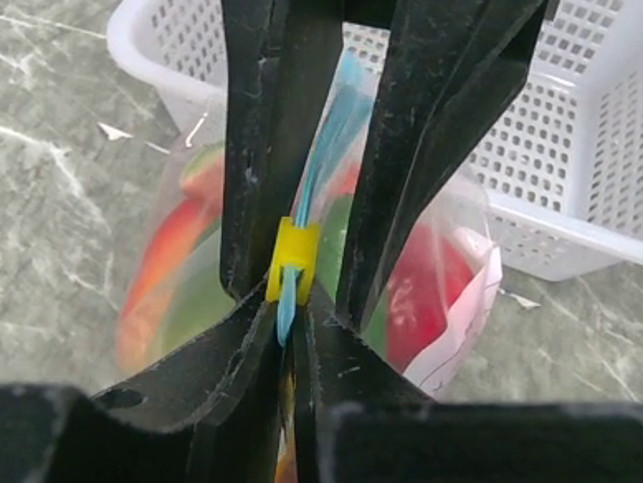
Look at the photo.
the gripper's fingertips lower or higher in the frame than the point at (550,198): lower
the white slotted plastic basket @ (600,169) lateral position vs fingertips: 20.9 cm to the right
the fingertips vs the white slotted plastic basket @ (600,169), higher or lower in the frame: lower
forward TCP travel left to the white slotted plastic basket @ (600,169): 23.7 cm
